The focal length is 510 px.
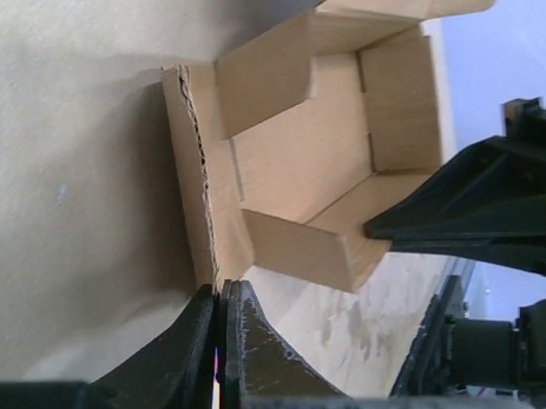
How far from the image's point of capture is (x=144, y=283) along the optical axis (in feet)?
0.567

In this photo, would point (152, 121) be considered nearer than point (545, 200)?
Yes

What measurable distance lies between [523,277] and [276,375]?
29.79 inches

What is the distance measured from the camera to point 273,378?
0.080 meters

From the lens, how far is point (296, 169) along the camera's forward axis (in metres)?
0.266

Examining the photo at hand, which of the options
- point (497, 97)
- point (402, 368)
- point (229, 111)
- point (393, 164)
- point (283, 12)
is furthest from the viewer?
point (497, 97)

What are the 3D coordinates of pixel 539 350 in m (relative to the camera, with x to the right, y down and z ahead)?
(0.222, 0.122, 0.427)

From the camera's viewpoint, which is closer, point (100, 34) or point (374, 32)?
point (100, 34)

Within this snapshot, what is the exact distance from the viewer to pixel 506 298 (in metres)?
0.763

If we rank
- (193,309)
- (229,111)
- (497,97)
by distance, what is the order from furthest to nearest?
1. (497,97)
2. (229,111)
3. (193,309)

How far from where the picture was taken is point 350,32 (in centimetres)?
25.2

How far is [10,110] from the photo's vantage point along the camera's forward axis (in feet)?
0.436

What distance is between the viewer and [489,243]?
0.789ft

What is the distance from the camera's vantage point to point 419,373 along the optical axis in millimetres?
431

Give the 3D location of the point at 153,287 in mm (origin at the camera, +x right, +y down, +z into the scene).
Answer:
(-42, 29, 177)

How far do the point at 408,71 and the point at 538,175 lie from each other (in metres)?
0.119

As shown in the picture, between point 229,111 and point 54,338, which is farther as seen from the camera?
point 229,111

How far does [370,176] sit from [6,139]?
252 mm

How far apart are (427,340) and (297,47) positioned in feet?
1.185

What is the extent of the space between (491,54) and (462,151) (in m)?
0.453

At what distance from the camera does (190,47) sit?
0.201 metres

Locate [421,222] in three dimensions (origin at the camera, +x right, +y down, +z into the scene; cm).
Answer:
(7.3, 0.9, 25.2)

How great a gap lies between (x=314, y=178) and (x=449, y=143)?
1.377ft
